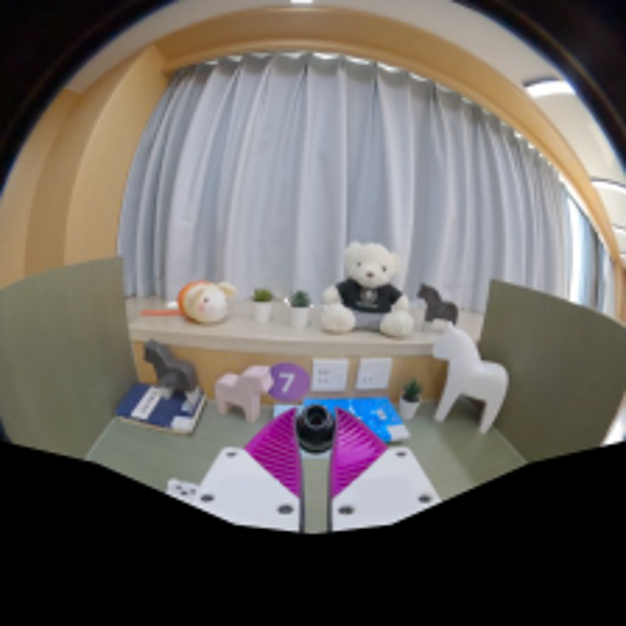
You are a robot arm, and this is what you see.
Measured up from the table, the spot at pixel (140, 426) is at 0 in.
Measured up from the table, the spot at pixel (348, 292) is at 12 in.
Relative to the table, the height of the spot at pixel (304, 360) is 5 in.
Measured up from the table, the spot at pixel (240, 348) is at 6 in.
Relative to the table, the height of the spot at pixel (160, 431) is 0 in.
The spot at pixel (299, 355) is 6 in above the table.
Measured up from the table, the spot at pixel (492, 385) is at 6 in.
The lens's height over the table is 16 in.
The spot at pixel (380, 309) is 10 in above the table.
